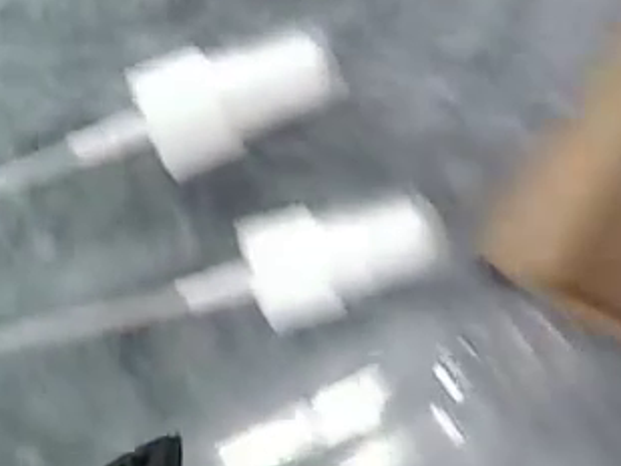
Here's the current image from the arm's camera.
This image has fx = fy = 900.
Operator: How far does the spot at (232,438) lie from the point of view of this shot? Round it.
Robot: 0.22 m
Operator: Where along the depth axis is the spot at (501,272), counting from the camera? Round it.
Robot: 0.21 m
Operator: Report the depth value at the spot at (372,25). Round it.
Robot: 0.21 m
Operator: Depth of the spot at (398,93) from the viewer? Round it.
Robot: 0.21 m
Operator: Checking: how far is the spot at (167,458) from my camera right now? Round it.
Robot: 0.13 m
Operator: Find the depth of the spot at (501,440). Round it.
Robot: 0.21 m
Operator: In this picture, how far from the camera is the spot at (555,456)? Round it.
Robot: 0.21 m
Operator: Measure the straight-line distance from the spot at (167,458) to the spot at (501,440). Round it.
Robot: 0.11 m
